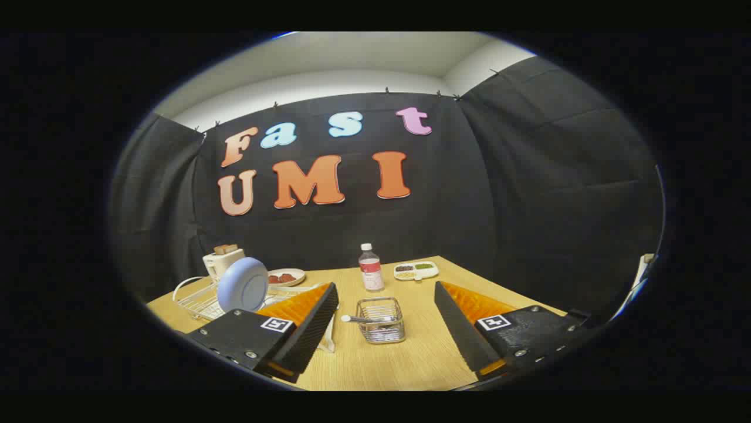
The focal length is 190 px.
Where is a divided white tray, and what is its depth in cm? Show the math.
Pixel: (405, 275)
Opposite edges: (393, 272), (437, 268)
Apparent span = sqrt((437 - 393)**2 + (272 - 268)**2) = 44 px
Actual span ~ 16.0 cm
Depth = focal length * actual span / apparent span = 190 * 16.0 / 44 = 69.1 cm
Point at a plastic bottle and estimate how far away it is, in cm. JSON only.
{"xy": [368, 260], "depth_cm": 52.2}
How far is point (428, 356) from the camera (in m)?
0.23
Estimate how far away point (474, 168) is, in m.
0.92
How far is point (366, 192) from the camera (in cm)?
85.7
